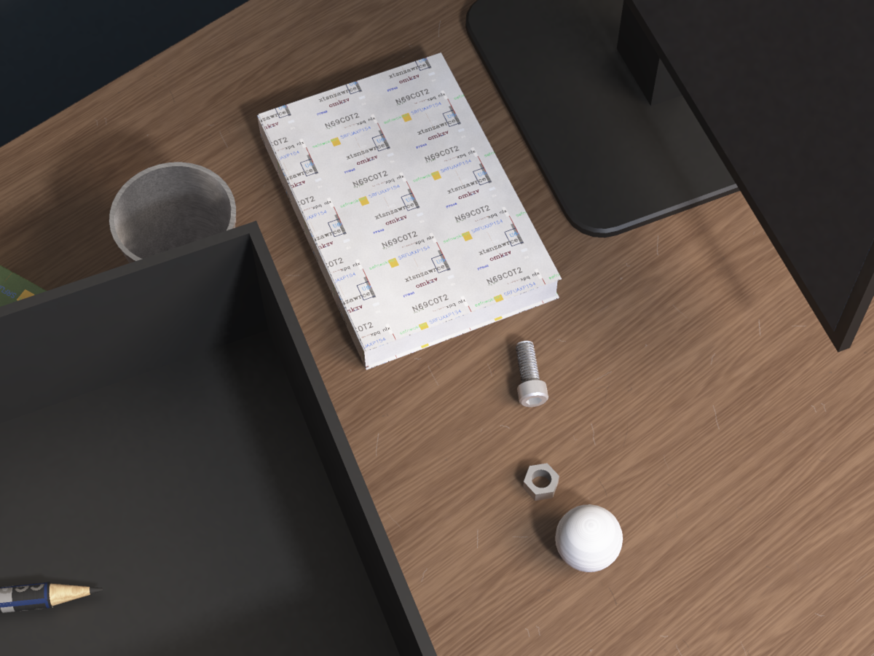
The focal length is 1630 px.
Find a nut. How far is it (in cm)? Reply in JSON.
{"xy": [542, 472], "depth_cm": 100.3}
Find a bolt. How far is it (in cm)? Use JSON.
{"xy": [529, 377], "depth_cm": 102.6}
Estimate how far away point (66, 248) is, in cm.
109.0
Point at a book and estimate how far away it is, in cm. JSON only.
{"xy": [407, 210], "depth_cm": 107.4}
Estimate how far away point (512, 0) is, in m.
1.179
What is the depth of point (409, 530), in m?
0.991
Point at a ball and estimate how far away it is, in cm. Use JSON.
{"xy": [588, 538], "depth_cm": 94.7}
